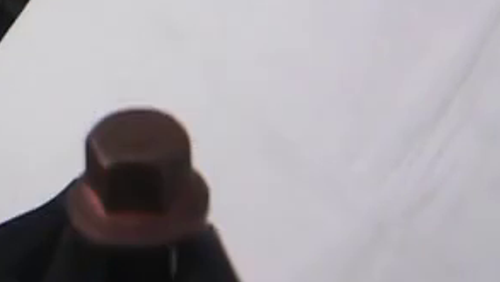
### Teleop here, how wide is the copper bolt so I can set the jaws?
Roughly 1.5 centimeters.

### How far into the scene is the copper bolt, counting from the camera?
Its depth is about 10.2 centimeters.

